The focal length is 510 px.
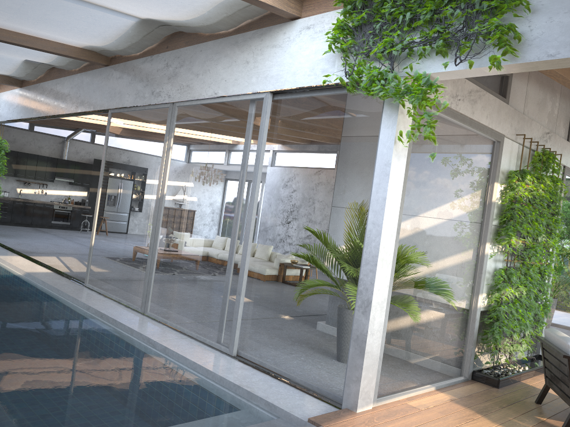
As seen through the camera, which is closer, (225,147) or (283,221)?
(283,221)

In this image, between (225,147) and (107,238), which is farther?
(107,238)

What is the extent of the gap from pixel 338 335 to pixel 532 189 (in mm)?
3010

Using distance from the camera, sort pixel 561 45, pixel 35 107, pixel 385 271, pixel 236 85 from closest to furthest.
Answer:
pixel 561 45 < pixel 385 271 < pixel 236 85 < pixel 35 107

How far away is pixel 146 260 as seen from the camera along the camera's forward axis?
21.8 ft

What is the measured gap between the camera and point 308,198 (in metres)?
4.82

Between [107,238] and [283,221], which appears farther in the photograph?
[107,238]

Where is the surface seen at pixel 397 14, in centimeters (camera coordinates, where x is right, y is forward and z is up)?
(88, 403, 157)

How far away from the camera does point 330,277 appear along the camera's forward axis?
454cm

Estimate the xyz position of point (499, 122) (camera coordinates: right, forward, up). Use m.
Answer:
(2.25, 5.36, 0.95)

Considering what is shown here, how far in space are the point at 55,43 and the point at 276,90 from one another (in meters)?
4.18

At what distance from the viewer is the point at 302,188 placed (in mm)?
4889

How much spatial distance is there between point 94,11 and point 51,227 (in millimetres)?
12063

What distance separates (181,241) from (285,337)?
1.94m

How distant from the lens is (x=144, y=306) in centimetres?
655

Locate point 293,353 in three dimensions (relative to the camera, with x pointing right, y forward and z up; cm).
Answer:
(8, 476, -130)

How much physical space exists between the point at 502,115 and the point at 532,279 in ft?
6.69

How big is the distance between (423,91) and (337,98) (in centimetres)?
108

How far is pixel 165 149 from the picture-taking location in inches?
258

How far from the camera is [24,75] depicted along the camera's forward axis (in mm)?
10244

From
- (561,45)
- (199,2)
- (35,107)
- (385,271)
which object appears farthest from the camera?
(35,107)

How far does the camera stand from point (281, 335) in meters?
4.89

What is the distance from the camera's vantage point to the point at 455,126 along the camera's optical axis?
15.9 feet
